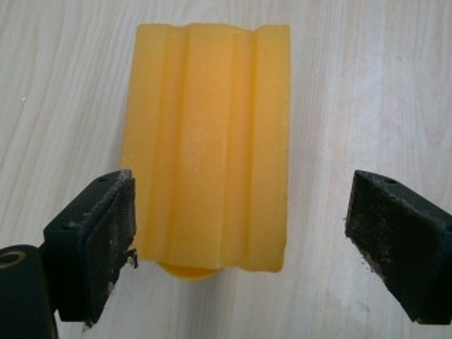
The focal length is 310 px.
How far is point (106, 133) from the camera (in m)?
0.23
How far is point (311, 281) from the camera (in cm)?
19.6
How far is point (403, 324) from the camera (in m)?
0.19
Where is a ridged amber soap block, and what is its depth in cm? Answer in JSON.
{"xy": [205, 156], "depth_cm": 12.7}
